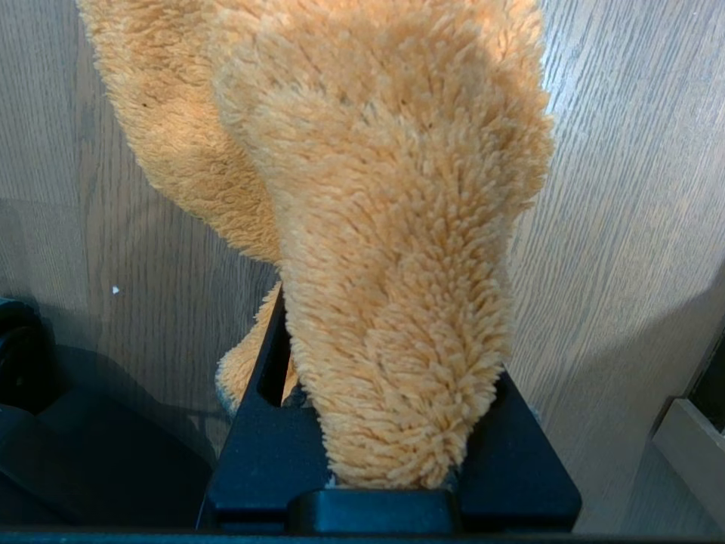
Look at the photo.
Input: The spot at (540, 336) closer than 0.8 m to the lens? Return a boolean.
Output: True
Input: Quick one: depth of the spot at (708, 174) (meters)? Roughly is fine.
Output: 0.41 m.
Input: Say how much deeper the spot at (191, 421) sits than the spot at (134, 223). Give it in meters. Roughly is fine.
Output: 0.08 m.
